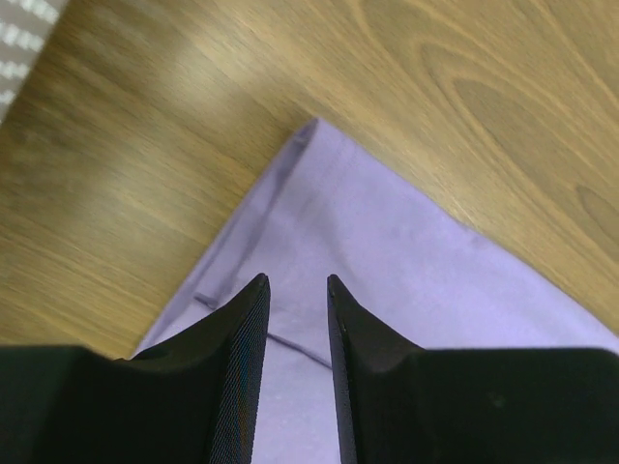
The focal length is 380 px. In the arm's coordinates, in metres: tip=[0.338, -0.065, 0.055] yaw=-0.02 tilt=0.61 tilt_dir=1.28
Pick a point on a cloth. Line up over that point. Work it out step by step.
Cloth: pixel (327, 212)
Spot straight below the gripper: (283, 250)
Offset right in the picture ≈ 0.022 m
Offset up in the picture ≈ 0.019 m
Picture right, in the arm's axes = (cos(yaw), sin(yaw)) = (cos(-0.02), sin(-0.02)) = (1.000, -0.020)
Picture up, in the arm's axes = (-sin(yaw), cos(yaw)) = (0.020, 1.000)
Move = offset right * picture right + offset up * picture up = 0.022 * (1.000, -0.020) + 0.019 * (0.020, 1.000) = (0.022, 0.019) m
Goal = tip + move = (0.338, -0.065) + (0.022, 0.019) = (0.360, -0.046) m
Distance to move = sqrt(0.022^2 + 0.019^2) = 0.029 m
Lined up before the move (within 0.02 m)? 0.029 >= 0.02, so no
